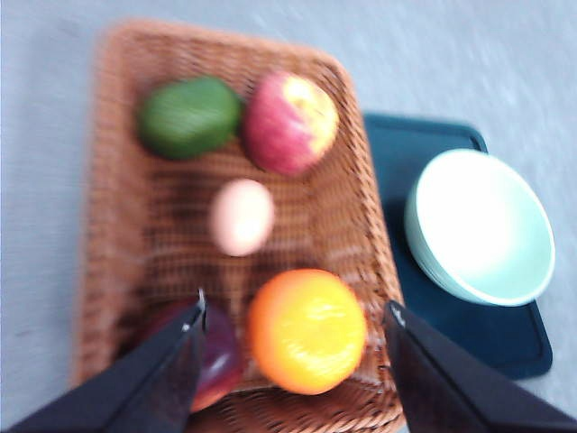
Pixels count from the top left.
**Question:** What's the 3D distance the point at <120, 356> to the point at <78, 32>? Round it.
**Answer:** Measured point to point, the point at <120, 356> and the point at <78, 32> are 28 centimetres apart.

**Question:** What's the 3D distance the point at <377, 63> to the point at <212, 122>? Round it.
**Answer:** Measured point to point, the point at <377, 63> and the point at <212, 122> are 25 centimetres apart.

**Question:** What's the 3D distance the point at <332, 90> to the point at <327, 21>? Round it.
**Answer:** Measured point to point, the point at <332, 90> and the point at <327, 21> are 16 centimetres apart.

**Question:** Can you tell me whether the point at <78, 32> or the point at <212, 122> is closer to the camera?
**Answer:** Between the point at <78, 32> and the point at <212, 122>, the one that comes first in depth is the point at <212, 122>.

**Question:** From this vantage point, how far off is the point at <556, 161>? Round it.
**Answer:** The depth of the point at <556, 161> is 51 centimetres.

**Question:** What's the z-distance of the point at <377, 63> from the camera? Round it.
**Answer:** Relative to the camera, the point at <377, 63> sits at a depth of 47 centimetres.

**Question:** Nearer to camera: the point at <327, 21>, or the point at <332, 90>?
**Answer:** Looking at the point at <327, 21> and the point at <332, 90>, the camera sits closer to the point at <332, 90>.

